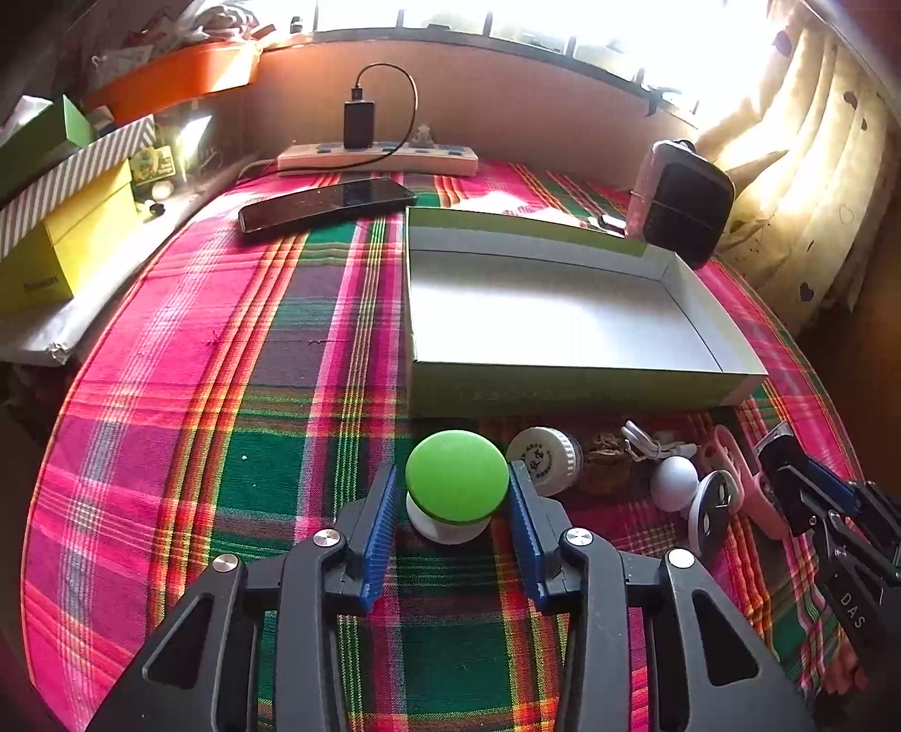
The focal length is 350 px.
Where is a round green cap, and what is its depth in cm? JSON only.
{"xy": [456, 479], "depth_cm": 10.4}
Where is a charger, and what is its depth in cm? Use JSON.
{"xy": [358, 125], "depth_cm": 32.8}
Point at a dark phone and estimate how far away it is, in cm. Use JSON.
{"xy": [327, 206], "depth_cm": 25.5}
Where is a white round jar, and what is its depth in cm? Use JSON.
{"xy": [544, 459], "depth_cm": 12.1}
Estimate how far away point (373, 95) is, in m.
0.40
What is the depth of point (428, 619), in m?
0.10
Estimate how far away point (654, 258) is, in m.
0.26
